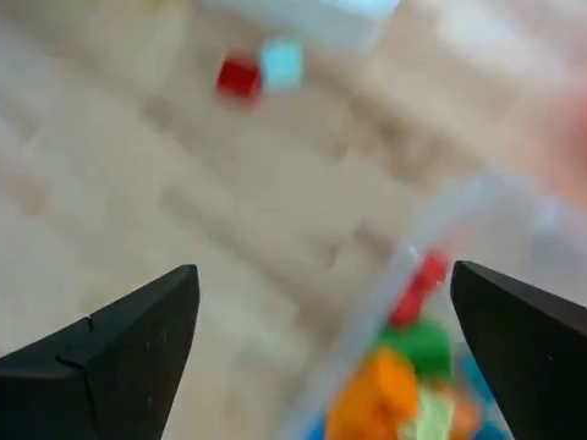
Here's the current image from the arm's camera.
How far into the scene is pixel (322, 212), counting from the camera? 0.339 m
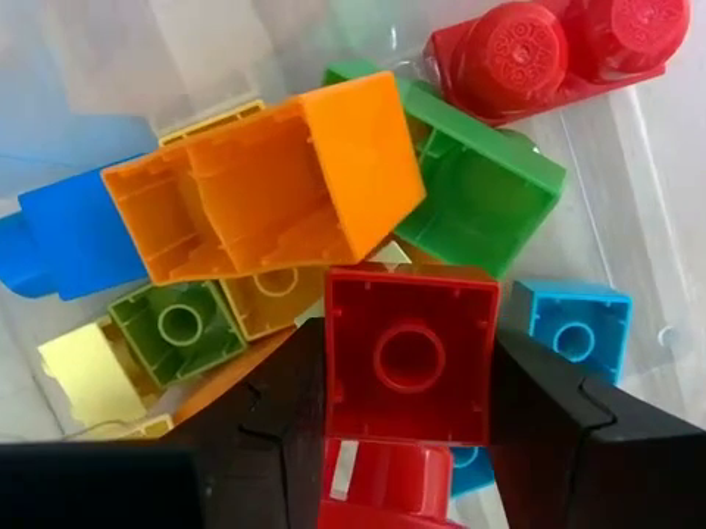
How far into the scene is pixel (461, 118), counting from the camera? 0.126 m
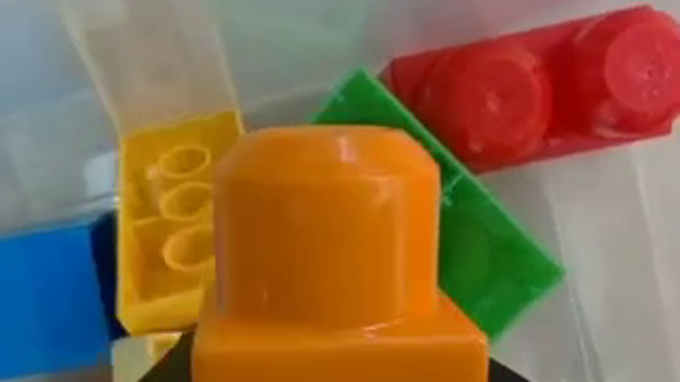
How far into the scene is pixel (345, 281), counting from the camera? 0.073 m
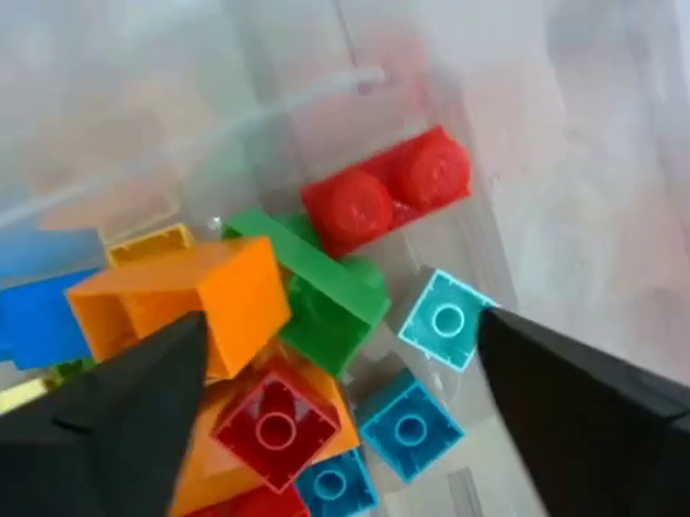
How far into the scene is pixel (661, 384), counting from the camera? 0.072 m
